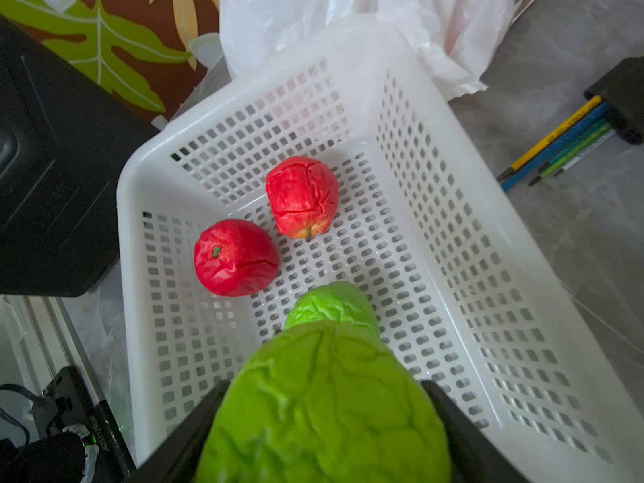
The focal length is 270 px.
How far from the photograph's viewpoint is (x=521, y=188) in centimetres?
24.3

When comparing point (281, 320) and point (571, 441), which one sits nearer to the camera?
point (571, 441)

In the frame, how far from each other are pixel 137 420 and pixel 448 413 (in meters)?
0.20

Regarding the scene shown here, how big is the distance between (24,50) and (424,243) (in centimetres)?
35.5

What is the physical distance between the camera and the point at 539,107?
253 millimetres

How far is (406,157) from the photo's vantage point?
0.22 meters

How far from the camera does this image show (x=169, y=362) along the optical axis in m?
0.20

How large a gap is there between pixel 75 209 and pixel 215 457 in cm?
34.7

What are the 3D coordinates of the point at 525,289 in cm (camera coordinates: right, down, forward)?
(10.7, 2.3, 14.2)

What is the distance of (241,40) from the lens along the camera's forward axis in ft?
0.78

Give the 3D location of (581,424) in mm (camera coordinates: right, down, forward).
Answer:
(133, 87, 138)

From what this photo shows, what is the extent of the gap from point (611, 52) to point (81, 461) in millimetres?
655

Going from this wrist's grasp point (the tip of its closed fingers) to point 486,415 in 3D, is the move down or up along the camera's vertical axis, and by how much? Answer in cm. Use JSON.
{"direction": "down", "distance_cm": 7.6}

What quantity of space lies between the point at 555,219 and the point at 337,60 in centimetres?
22.1

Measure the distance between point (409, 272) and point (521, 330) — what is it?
9.9 centimetres

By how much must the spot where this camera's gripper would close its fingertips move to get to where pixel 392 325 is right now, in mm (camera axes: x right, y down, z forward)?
(63, 20, 150)

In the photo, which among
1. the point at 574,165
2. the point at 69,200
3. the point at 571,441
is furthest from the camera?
the point at 69,200

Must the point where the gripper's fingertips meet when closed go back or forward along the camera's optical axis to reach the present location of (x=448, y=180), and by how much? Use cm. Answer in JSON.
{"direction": "forward", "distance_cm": 8.3}

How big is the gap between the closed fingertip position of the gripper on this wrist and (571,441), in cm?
14.9

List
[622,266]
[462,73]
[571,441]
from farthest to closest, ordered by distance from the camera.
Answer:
[622,266], [462,73], [571,441]

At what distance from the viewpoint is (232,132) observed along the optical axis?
0.24 m

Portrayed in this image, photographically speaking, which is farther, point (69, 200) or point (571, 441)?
point (69, 200)

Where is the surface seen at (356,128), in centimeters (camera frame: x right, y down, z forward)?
(3.5, -10.8, 27.5)

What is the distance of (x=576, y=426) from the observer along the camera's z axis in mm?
136

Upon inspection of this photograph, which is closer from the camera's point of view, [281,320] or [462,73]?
[462,73]

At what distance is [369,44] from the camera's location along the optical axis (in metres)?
0.20

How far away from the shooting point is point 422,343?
9.26 inches
